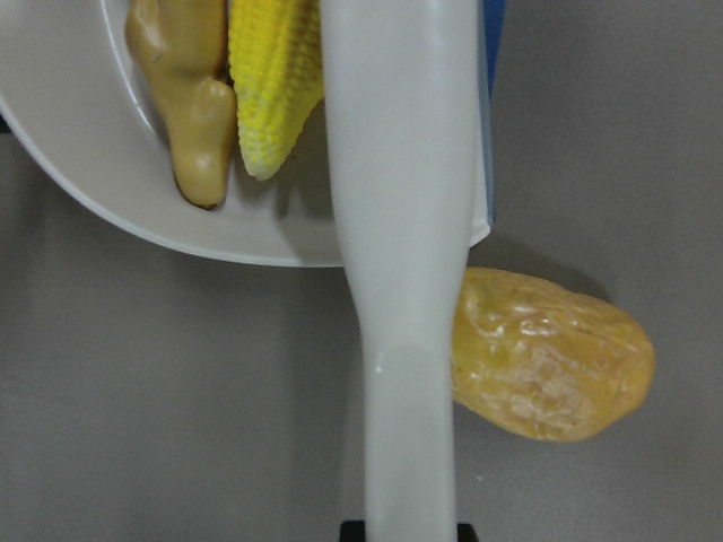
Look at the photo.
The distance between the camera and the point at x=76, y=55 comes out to 20.5 centimetres.
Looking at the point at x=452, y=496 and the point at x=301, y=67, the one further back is the point at x=301, y=67.
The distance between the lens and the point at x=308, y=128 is 22.1 centimetres.
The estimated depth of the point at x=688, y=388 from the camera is 22.4 centimetres.
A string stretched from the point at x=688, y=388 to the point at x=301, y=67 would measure 20.7 centimetres.
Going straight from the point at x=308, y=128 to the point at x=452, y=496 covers 15.5 centimetres.
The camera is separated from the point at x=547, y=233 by 21.8 centimetres.
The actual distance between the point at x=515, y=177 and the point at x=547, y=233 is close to 2.7 centimetres.
